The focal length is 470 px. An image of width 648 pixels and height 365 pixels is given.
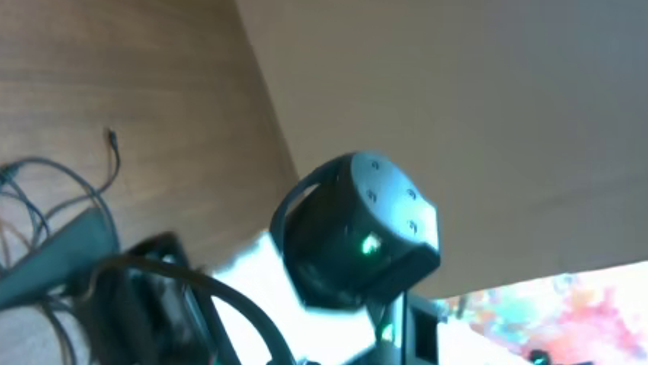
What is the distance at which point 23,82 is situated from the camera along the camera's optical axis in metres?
0.46

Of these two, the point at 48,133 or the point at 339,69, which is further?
the point at 339,69

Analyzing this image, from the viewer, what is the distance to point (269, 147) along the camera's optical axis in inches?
35.62

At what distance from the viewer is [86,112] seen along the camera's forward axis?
52.1cm

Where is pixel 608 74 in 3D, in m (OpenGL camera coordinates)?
(0.453, 0.171, -0.788)

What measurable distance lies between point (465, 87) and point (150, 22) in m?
0.53

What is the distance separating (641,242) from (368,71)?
1.820 ft

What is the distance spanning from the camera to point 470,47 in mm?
846

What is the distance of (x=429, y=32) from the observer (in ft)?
2.84

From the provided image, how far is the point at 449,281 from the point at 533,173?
253 millimetres

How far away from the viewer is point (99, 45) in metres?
0.57

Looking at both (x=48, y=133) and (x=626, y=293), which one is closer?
(x=48, y=133)

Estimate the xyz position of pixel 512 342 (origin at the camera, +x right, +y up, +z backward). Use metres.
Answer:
(0.899, -0.767, -2.255)

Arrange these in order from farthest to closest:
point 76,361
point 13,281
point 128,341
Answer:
point 76,361, point 128,341, point 13,281

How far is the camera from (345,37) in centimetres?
91.4

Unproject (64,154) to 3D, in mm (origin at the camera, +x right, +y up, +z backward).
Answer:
(-270, 29, -477)

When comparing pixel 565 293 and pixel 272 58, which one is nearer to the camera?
pixel 272 58

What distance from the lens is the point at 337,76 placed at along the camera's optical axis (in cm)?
93.1

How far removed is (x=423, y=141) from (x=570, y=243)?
0.31 m

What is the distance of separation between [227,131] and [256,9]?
316 millimetres

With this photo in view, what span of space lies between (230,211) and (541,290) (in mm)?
1907

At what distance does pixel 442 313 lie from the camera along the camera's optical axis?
1.014 feet

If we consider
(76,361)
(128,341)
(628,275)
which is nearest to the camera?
(128,341)
